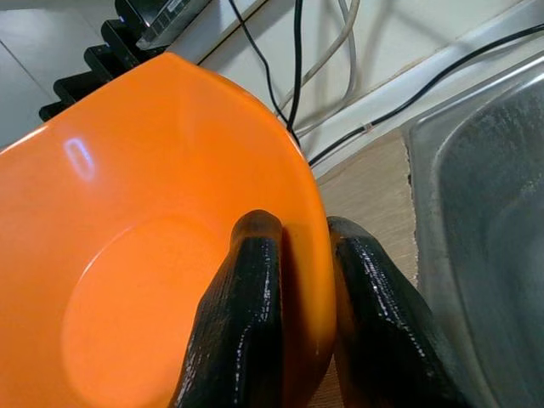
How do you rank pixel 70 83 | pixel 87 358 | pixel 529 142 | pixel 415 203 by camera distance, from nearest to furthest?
pixel 87 358
pixel 415 203
pixel 529 142
pixel 70 83

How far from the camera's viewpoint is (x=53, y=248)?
7.27 inches

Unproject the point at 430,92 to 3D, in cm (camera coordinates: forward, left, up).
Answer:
(39.0, -18.4, 12.5)

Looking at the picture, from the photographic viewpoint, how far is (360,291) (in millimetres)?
66

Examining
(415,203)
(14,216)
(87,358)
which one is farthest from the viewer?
(415,203)

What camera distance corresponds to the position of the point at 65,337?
170 millimetres

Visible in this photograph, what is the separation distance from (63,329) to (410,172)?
24.6 cm

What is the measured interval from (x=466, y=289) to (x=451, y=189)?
10.3cm

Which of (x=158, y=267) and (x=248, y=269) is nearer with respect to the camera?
(x=248, y=269)

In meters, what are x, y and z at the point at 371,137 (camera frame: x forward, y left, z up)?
(0.410, -0.122, 0.076)

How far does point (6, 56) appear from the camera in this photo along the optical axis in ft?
2.492

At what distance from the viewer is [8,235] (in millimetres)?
178

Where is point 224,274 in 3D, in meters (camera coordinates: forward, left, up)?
(0.069, 0.009, -0.015)

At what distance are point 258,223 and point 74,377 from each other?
13.9 cm

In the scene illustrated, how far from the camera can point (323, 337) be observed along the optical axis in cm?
7.0

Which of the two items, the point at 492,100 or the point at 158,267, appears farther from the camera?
the point at 492,100

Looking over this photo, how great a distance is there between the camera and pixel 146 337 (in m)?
0.149

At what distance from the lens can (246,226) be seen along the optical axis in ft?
0.272

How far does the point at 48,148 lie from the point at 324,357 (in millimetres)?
192

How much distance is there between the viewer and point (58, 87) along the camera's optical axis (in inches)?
25.05

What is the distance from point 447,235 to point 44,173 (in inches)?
9.22

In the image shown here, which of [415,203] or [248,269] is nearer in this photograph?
[248,269]

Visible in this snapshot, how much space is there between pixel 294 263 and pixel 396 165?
22.5cm
